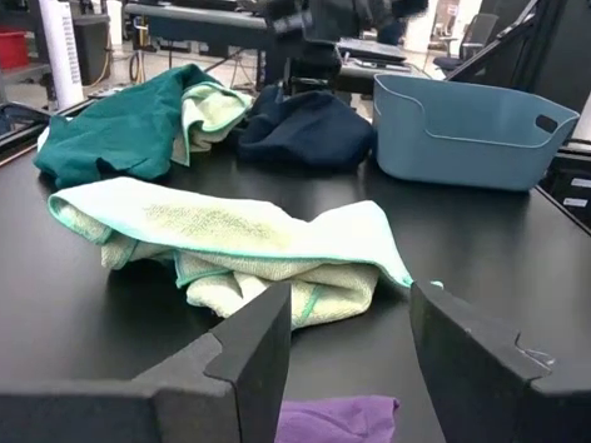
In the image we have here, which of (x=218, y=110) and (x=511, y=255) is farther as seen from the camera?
(x=218, y=110)

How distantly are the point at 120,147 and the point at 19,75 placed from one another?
126.75 inches

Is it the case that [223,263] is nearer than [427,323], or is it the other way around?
[427,323]

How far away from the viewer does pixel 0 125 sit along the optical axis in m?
0.605

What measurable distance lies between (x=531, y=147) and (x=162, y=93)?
51.3 centimetres

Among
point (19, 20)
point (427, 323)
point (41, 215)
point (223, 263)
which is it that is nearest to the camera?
point (427, 323)

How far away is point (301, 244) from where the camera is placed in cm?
32.2

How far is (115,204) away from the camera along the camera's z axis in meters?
0.300

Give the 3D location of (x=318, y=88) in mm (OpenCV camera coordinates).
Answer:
(38, -212, 646)

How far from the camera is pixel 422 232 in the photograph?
0.460 meters

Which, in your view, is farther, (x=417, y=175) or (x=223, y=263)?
(x=417, y=175)

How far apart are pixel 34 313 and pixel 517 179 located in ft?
1.937

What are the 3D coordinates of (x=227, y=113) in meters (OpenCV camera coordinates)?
(-0.095, -0.152, 0.578)

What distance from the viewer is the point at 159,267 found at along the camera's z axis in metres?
0.361

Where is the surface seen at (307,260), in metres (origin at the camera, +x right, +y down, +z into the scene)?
(0.009, 0.030, 0.305)

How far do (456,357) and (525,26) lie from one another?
75.6cm

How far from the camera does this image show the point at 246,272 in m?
0.304

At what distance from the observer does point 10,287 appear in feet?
1.058

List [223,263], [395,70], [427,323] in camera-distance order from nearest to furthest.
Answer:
[427,323] < [223,263] < [395,70]

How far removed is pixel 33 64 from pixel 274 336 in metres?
3.853

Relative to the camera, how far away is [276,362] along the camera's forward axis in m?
0.086

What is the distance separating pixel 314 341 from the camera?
0.993 ft

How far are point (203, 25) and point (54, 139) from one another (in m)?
0.763
